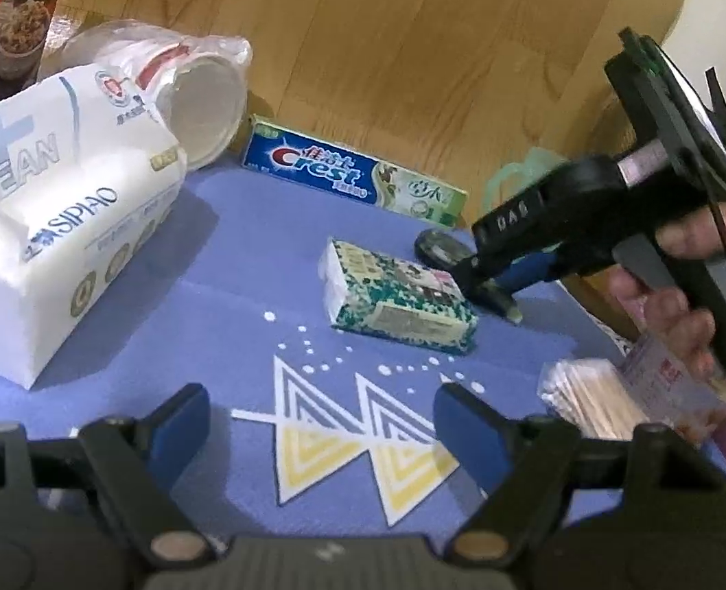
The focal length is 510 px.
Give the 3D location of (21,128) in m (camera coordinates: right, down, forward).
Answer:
(-0.109, -0.053, 0.130)

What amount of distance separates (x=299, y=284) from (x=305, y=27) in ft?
0.94

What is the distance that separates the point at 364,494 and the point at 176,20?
0.43 m

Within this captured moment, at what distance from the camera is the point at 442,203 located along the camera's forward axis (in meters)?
0.43

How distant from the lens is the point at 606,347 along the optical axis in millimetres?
361

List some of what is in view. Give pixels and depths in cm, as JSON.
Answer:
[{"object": "small tissue pack", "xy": [398, 297], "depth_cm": 23.5}, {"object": "big tissue pack", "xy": [8, 228], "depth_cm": 11.4}]

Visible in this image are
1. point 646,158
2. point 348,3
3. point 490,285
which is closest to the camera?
point 646,158

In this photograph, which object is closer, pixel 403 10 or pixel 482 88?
pixel 403 10

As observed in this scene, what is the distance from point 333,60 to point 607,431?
0.38m

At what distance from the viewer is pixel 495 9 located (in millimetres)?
417

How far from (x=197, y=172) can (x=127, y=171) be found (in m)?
0.15

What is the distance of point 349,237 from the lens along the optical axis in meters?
0.33

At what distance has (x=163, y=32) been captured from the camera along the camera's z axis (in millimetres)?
297

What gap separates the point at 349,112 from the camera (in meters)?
0.46

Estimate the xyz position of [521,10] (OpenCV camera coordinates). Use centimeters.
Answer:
(15.7, -27.0, 41.9)

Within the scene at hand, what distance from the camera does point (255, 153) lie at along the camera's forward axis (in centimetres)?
37.1

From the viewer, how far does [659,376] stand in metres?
0.26

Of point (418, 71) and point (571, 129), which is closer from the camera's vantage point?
point (418, 71)
